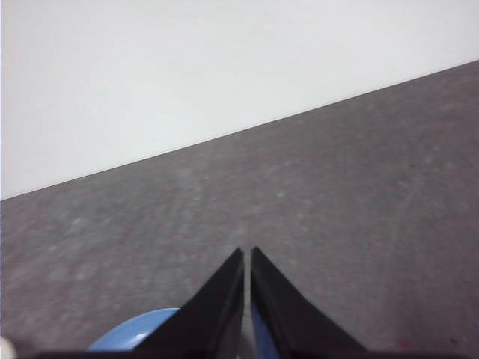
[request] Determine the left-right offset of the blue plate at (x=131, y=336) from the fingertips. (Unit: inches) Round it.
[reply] 5 inches to the left
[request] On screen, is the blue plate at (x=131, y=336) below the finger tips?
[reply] yes
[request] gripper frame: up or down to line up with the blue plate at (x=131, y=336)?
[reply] down
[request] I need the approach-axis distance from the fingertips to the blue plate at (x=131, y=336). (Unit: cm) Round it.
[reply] about 17 centimeters
